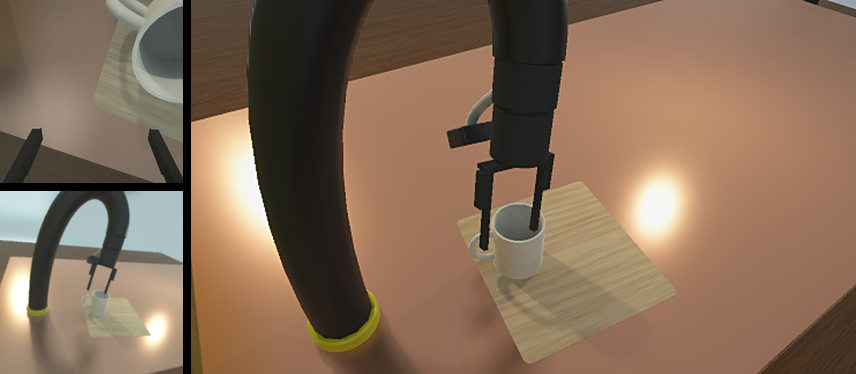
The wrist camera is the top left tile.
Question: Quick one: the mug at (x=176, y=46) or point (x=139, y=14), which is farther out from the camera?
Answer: mug at (x=176, y=46)

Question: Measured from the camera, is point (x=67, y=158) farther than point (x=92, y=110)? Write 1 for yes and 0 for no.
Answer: 1

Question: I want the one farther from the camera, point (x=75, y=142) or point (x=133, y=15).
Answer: point (x=75, y=142)

